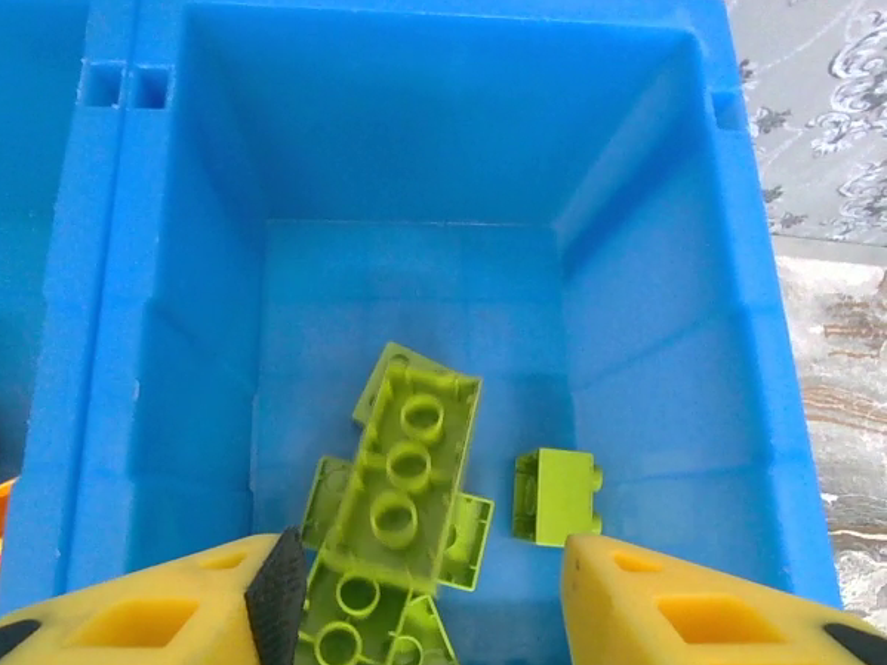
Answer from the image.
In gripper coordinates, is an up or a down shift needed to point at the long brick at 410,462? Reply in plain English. It's down in the gripper's frame.
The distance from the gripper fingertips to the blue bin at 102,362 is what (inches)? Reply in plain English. Estimated at 3.0 inches.
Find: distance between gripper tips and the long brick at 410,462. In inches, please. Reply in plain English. It measures 3.3 inches.
